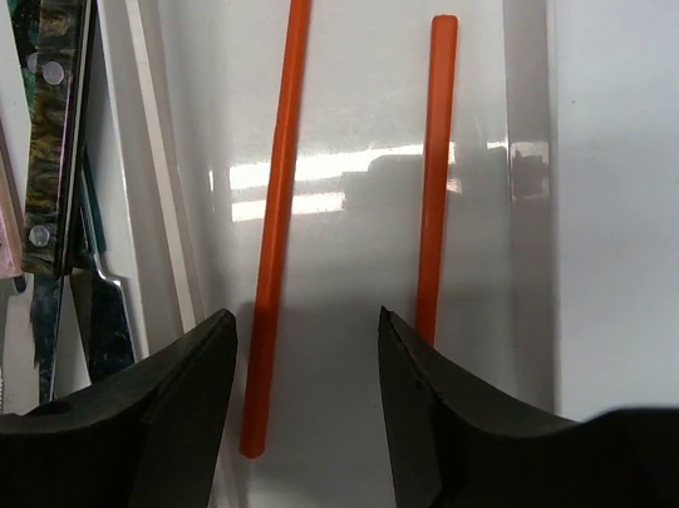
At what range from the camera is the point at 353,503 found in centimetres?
15.8

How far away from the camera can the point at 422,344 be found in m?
0.113

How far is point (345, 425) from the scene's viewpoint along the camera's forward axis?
0.155 metres

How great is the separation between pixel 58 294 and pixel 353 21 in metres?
0.119

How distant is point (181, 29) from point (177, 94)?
0.019 meters

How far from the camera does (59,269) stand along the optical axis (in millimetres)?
145

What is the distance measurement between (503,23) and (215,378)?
12.2cm

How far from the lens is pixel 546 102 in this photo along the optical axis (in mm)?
137

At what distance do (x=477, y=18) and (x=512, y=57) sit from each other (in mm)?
15

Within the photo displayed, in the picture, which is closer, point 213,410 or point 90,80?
point 213,410

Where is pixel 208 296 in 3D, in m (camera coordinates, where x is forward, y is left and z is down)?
(0.154, 0.041, 0.014)

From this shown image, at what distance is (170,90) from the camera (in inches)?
5.79

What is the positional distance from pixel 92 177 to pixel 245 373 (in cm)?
7.9

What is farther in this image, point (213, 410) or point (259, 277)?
point (259, 277)

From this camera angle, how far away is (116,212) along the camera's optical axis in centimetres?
15.5

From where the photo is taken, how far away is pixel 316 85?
14.3cm

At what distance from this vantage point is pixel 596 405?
148 mm

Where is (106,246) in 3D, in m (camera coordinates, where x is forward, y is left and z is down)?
(0.155, 0.075, -0.002)

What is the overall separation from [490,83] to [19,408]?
17.6cm

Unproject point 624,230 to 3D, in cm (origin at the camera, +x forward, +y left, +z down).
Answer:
(14.2, -8.1, -0.7)
